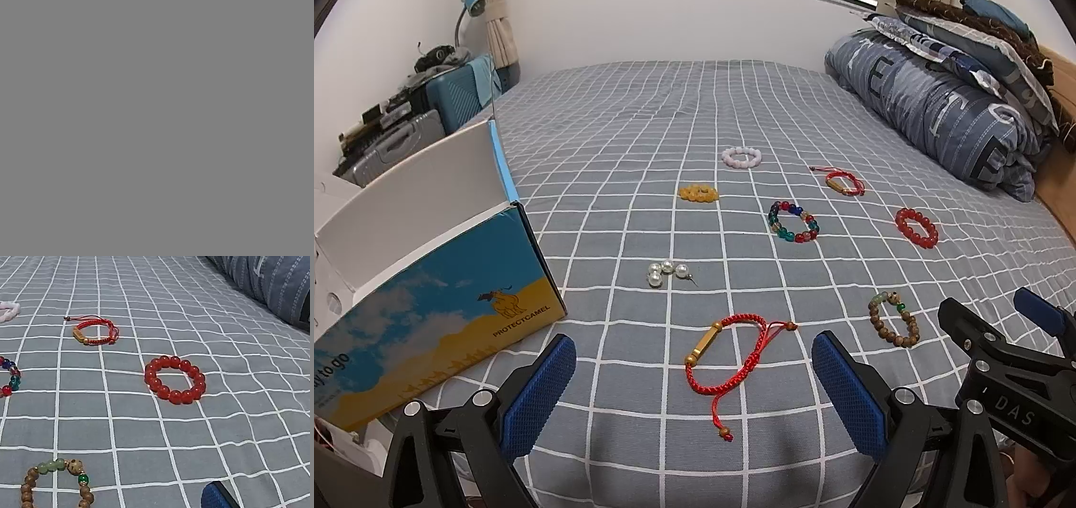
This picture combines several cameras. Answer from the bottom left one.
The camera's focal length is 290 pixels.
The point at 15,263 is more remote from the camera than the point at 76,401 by 15 inches.
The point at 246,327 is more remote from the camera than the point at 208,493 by 15 inches.
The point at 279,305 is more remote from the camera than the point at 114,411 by 13 inches.
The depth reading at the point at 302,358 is 17 inches.
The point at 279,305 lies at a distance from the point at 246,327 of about 7 inches.
